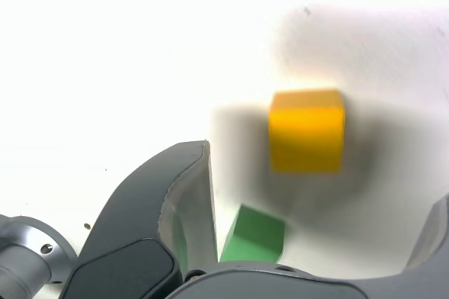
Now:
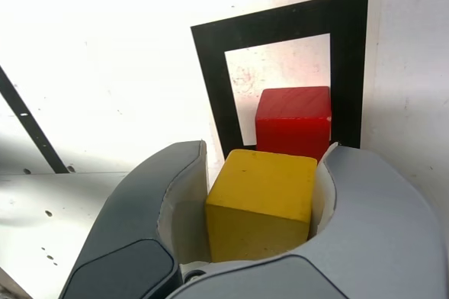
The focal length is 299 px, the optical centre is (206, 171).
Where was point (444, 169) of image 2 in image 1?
out of view
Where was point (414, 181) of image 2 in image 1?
out of view
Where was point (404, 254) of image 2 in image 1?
out of view
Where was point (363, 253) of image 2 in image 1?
out of view
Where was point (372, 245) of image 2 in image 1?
out of view
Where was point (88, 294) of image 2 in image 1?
on the gripper
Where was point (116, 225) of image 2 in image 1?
on the gripper
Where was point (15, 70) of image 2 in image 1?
hidden
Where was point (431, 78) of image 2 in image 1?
out of view
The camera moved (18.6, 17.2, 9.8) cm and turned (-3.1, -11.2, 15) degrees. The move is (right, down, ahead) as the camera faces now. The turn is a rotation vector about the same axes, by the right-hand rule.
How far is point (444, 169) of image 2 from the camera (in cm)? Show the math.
Match in image 1: out of view, so can't triangulate
Depth ≈ 19.4 cm
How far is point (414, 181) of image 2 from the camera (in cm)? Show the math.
Match in image 1: out of view, so can't triangulate
Depth ≈ 20.5 cm
